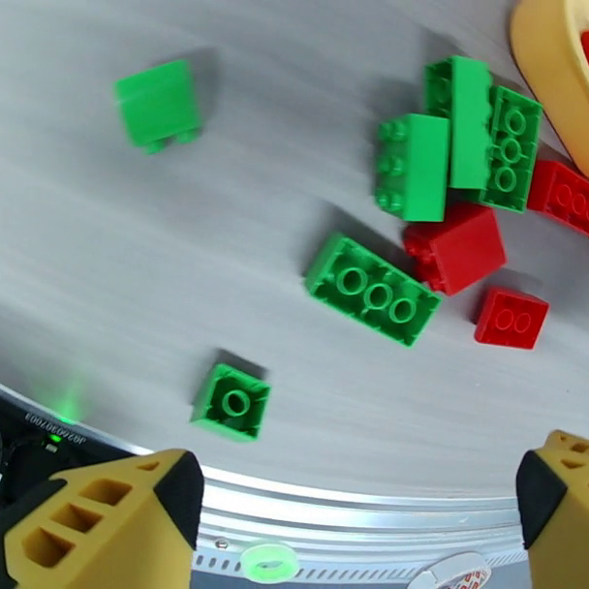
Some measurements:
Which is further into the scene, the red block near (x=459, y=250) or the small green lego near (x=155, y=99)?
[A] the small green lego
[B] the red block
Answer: B
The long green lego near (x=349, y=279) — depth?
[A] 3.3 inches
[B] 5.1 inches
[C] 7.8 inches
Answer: C
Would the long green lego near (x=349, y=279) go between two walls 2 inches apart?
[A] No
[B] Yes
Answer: B
